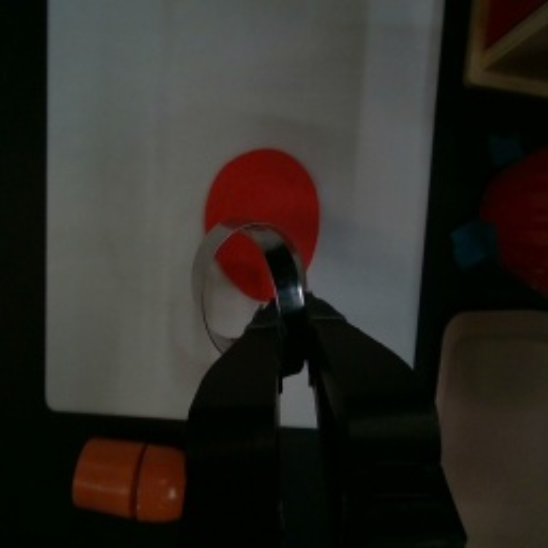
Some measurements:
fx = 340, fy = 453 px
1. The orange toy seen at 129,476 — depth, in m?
0.22 metres
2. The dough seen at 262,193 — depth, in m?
0.25 metres
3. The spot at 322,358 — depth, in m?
0.09 metres
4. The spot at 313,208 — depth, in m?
0.25 metres
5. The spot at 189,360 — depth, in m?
0.25 metres
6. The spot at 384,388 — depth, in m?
0.08 metres
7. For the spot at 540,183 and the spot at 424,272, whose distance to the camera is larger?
the spot at 424,272
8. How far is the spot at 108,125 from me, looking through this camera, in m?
0.24 metres
